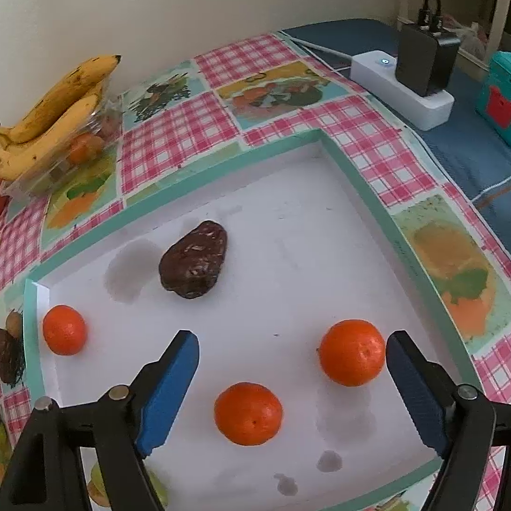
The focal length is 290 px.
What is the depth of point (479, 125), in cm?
23.5
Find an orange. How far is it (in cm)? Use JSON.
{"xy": [352, 352], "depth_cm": 13.5}
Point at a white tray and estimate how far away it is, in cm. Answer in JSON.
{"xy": [292, 218], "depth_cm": 20.2}
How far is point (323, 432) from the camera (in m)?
0.145
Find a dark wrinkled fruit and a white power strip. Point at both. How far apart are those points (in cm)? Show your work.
Dark wrinkled fruit: pixel (193, 260), depth ≈ 16.5 cm
White power strip: pixel (399, 87), depth ≈ 22.6 cm
Gap in the image plane ≈ 23.2 cm
Depth gap = 22.6 - 16.5 = 6.1 cm
Straight-line distance = √(gap in the image plane² + depth gap²) = √(23.2² + 6.1²) = 24.0 cm
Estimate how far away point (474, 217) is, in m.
0.192
